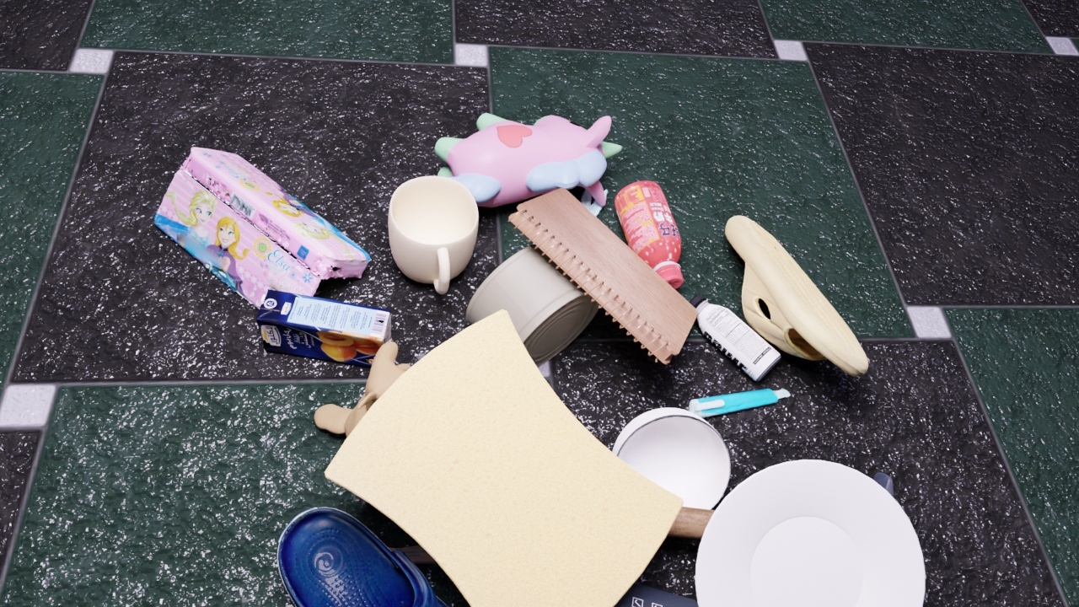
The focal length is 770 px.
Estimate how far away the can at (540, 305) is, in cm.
81.1
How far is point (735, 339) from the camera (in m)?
0.855
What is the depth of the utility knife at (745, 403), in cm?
84.5
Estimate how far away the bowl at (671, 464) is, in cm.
75.8
